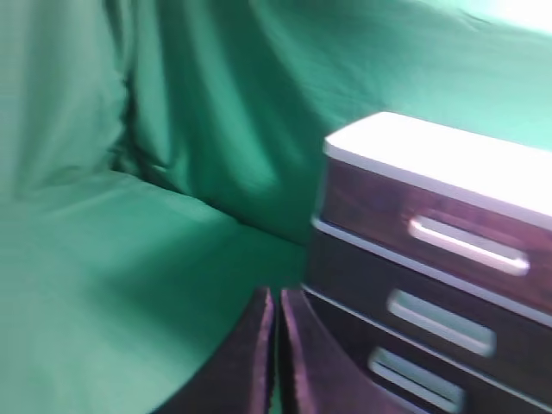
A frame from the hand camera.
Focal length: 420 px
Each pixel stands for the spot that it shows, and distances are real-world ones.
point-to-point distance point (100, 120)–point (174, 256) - 15.2 inches
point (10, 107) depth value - 30.9 inches
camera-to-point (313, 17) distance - 26.1 inches
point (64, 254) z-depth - 28.2 inches
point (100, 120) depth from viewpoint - 36.6 inches
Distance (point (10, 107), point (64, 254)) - 11.8 inches
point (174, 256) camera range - 29.3 inches
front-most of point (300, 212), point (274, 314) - point (274, 314)
